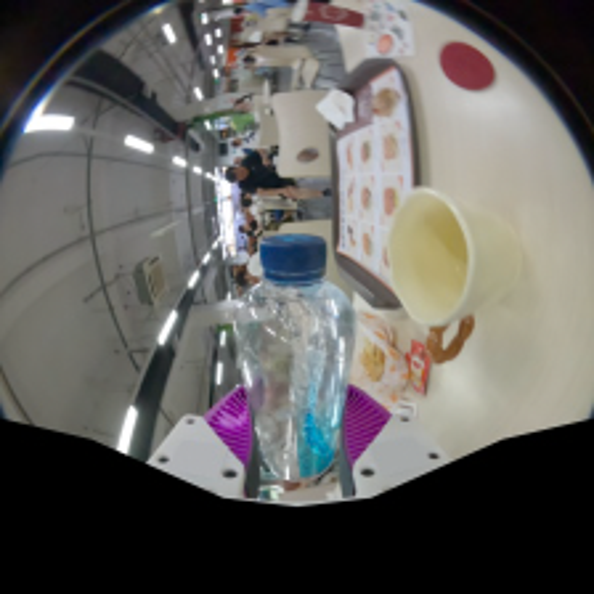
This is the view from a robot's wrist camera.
From this vantage point, how far off is point column 160, row 194? Use cm. Return JSON.
Answer: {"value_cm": 468.4}
What distance separates point column 340, row 184 from point column 425, row 314? Use cm. Return JSON.
Answer: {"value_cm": 40.4}
When you look at this picture and think about how far things are from the camera, which would you say is nearer, point column 141, row 176 or point column 425, row 314? Return JSON.
Answer: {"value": "point column 425, row 314"}
Is it the case that point column 457, row 287 is closer to the camera than point column 340, row 184? Return JSON.
Answer: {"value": true}
Could you tell me how far apart point column 141, row 176 and point column 157, row 348 really are? Use cm. Return JSON.
Answer: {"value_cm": 370.3}
Less than 40cm between the lens and point column 430, row 412? Return JSON.
Answer: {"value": true}
Straight-line distance, point column 457, row 287 to point column 430, row 412? Use cm. Return JSON.
Answer: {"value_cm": 20.3}
